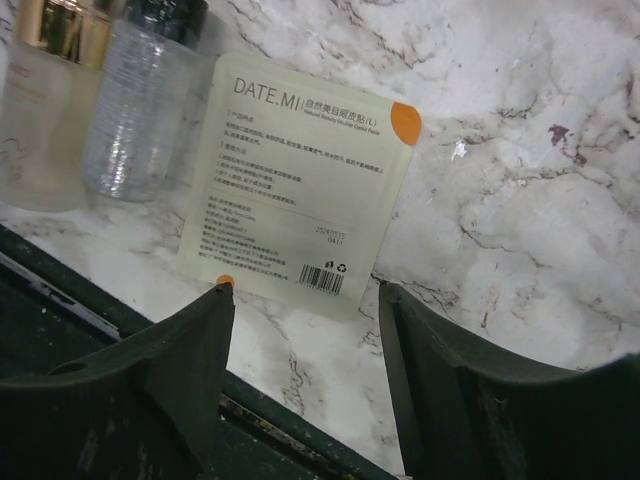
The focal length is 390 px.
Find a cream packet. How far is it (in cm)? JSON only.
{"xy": [303, 155], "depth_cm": 18.9}
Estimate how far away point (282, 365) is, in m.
0.229
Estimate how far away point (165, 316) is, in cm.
22.4
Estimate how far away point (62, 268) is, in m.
0.223
